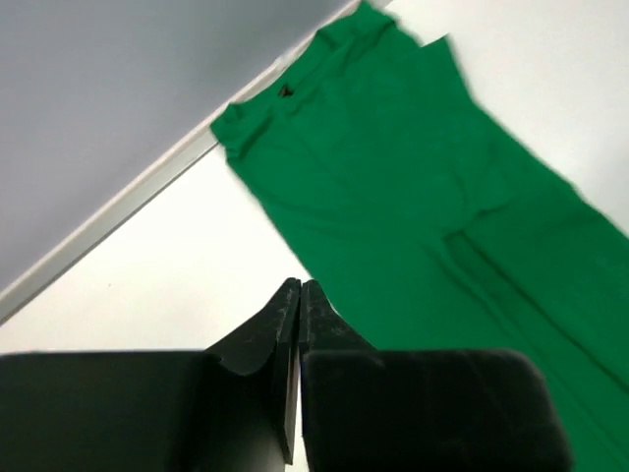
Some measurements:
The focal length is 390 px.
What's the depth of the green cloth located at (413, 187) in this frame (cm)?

34.8 cm

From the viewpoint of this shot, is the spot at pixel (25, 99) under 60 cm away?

Yep

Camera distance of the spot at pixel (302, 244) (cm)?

37.0 cm

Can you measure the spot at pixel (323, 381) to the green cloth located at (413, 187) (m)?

0.333 m

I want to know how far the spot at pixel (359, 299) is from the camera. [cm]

34.8 cm

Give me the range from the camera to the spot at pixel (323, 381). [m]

0.032 m

